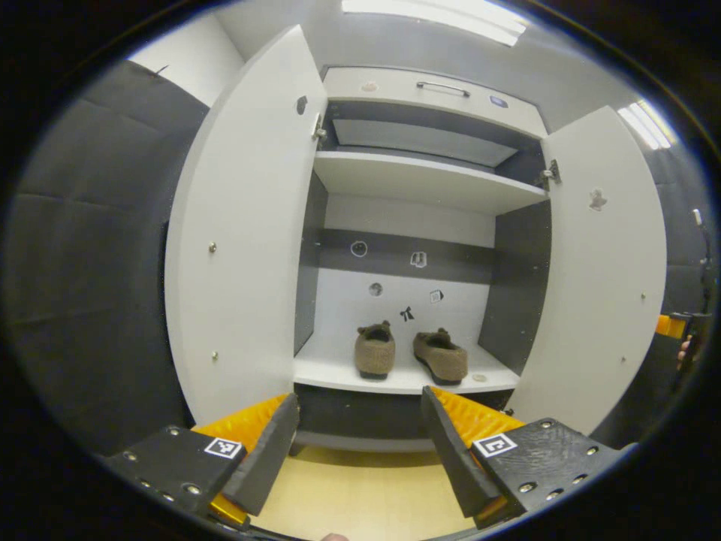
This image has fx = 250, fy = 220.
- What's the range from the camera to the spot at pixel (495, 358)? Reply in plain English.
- Along the camera's viewing axis, the spot at pixel (495, 358) is 53.4 centimeters out.
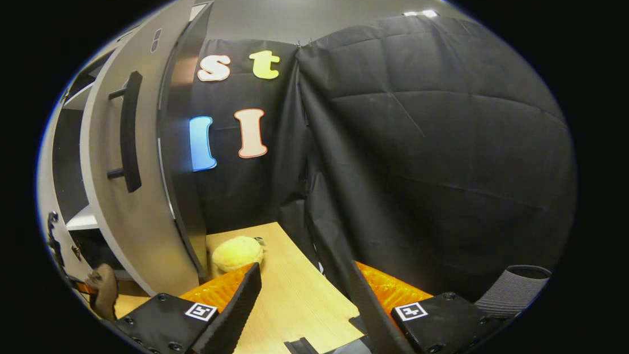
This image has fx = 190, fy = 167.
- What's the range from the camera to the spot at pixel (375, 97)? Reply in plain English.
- Along the camera's viewing axis, the spot at pixel (375, 97) is 62.0 centimeters out.
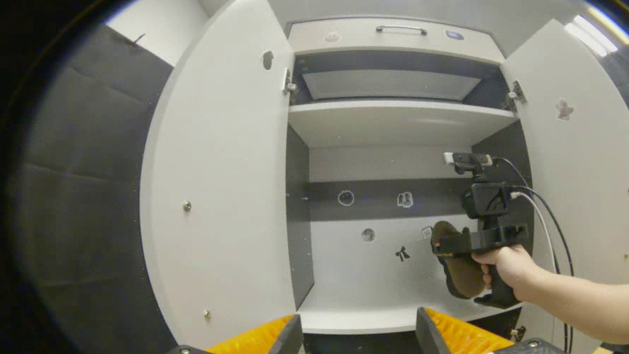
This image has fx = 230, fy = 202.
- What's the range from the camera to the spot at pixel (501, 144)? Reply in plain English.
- Along the camera's viewing axis, the spot at pixel (501, 144) is 39.8 centimeters out.
